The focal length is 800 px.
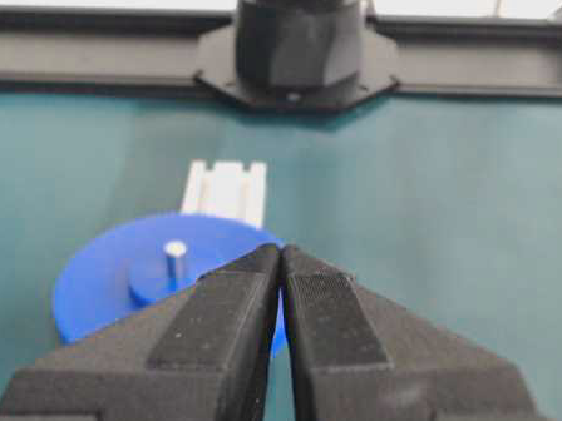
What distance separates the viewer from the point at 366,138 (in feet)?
2.380

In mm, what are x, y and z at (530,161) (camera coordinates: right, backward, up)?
(218, -694, 43)

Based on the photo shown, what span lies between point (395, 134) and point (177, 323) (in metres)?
0.642

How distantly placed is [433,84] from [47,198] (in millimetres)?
397

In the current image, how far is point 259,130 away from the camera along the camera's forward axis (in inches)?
29.08

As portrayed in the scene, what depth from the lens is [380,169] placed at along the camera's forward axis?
675 millimetres

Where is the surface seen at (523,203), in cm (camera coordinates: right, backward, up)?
(19.3, -63.0, 0.6)

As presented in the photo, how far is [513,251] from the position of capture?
1.870 feet

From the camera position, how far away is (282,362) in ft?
1.517

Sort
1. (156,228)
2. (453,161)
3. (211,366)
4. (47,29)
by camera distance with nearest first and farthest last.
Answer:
1. (211,366)
2. (156,228)
3. (453,161)
4. (47,29)

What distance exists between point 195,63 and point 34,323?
1.315ft

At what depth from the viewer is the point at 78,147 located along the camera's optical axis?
706mm

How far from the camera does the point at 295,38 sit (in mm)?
728

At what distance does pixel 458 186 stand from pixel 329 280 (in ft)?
1.765

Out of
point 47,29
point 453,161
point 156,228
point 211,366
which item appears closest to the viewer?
point 211,366

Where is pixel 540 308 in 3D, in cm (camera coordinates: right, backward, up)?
(16.9, -51.5, -6.4)

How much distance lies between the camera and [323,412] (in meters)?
0.089

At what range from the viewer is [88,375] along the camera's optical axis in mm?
90

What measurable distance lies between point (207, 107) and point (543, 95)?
33.3 centimetres

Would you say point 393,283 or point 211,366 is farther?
point 393,283

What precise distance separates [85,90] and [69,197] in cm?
19.2

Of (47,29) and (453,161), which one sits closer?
(453,161)
